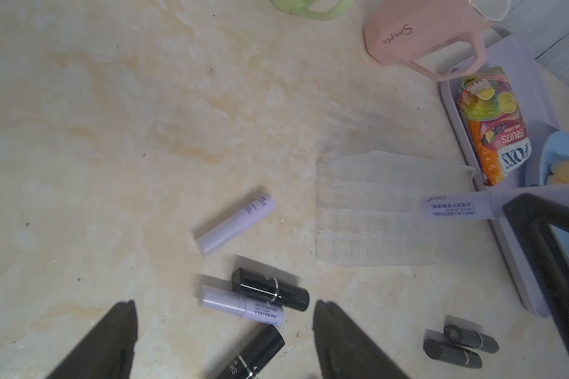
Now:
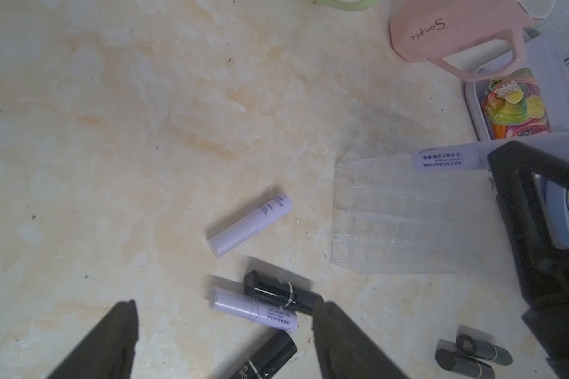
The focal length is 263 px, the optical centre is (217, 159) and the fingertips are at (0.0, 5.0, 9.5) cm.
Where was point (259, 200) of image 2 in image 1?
[243, 201]
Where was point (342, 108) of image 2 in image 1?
[321, 110]
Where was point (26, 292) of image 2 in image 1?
[21, 296]
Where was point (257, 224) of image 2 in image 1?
[242, 224]
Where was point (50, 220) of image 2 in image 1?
[43, 227]
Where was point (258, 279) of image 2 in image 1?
[244, 275]
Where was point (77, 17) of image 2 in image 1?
[65, 36]
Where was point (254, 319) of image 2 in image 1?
[242, 315]
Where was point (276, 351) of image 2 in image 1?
[265, 345]
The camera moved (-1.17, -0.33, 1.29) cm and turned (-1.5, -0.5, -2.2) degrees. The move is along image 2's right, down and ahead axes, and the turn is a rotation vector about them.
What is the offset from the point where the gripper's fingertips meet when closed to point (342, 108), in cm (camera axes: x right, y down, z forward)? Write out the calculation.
Same point in image 1: (321, 110)
Lens distortion: small
Corrected for the turn = (321, 110) rotated by (1.5, 0.5, 2.2) degrees = (326, 107)
Parallax in x = 326 - 342 = -16 px
Pixels from centre = 326 - 217 = 109 px
Depth = (focal length * move right - pixels from centre * move ahead) / parallax = (263 * (-1.17) - 109 * 1.29) / (-16) = (-307.71 - 140.61) / (-16) = -448.32 / (-16) = 28.0 cm
Right of the camera ≈ 13.4 cm
Down from the camera ≈ -5.2 cm
From the fingertips = (right, down, depth) - fingertips = (13.4, -5.2, 28.0) - (0.0, 5.0, 9.5) = (13.4, -10.2, 18.5) cm
Would the fingertips close on that exact spot? no
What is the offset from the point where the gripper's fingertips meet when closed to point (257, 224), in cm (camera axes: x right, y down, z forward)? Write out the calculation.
Same point in image 1: (242, 224)
Lens distortion: small
Corrected for the turn = (242, 224) rotated by (1.5, 0.5, 2.2) degrees = (242, 218)
Parallax in x = 242 - 257 = -15 px
Pixels from centre = 242 - 217 = 25 px
Depth = (focal length * move right - pixels from centre * move ahead) / parallax = (263 * (-1.17) - 25 * 1.29) / (-15) = (-307.71 - 32.25) / (-15) = -339.96 / (-15) = 22.7 cm
Right of the camera ≈ 3.4 cm
Down from the camera ≈ 5.2 cm
From the fingertips = (right, down, depth) - fingertips = (3.4, 5.2, 22.7) - (0.0, 5.0, 9.5) = (3.4, 0.2, 13.2) cm
Would the fingertips close on that exact spot? no
